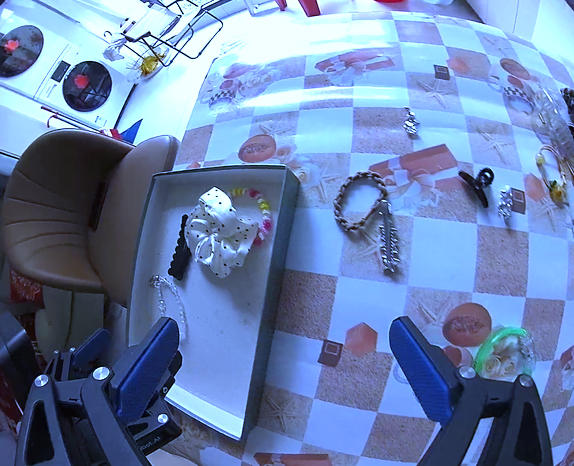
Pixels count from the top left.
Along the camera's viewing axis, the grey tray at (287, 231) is 9.7 inches out.
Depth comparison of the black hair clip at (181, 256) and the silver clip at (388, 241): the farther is the black hair clip.
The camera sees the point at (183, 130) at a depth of 49.2 inches.
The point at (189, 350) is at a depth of 10.7 inches.
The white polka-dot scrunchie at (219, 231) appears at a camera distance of 9.3 inches.
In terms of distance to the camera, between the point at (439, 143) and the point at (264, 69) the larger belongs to the point at (264, 69).
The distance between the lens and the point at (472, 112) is 7.9 inches.
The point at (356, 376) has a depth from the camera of 7.9 inches.
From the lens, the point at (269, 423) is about 8.6 inches away.
